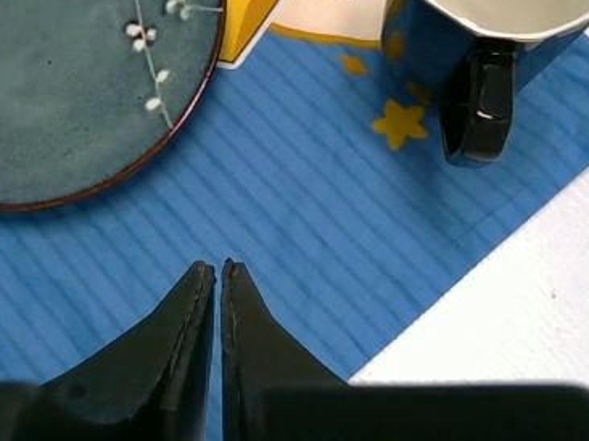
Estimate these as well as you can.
### Given the fingertips' 16 inches straight-line range, does the placemat seen at column 306, row 173 lie in range? Yes or no?
yes

### In the camera image, which side of the hand is the plate seen at column 31, row 37 on: right or left?
left

### What vertical direction in the picture is the plate seen at column 31, row 37 from the placemat seen at column 306, row 173, up or down?
up

### Is the gripper's fingertip position short of the plate seen at column 31, row 37 after moving 10 inches forward? Yes or no?
no

